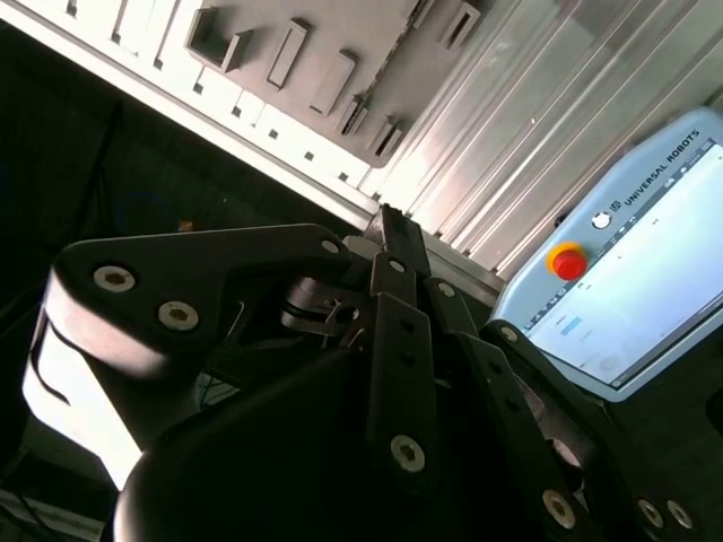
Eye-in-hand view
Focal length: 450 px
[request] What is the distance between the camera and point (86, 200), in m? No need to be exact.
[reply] about 1.20m
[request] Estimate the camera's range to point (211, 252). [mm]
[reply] about 93mm
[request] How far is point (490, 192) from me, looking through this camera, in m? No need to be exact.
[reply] about 0.45m
